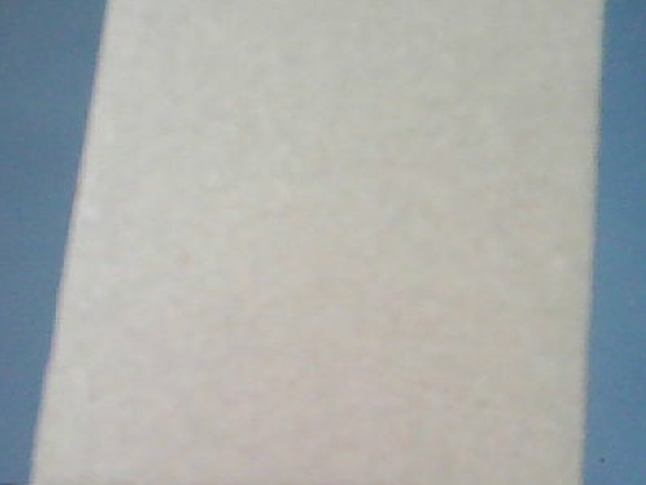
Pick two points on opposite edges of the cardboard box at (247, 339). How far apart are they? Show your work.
Real size ≈ 5.5 cm
Edge pixels: (57, 330), (586, 356)
Size in the image = √((586 − 57)² + (356 − 330)²) = 530 px
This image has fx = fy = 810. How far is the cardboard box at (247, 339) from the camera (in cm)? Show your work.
Distance from the camera = focal length × real size / size in the image = 810 × 5.5 / 530 = 8.4 cm
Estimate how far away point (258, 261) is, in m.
0.09
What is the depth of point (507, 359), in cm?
8.3
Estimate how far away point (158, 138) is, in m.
0.09
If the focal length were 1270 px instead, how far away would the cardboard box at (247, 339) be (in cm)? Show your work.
Distance from the camera = focal length × real size / size in the image = 1270 × 5.5 / 530 = 13.2 cm
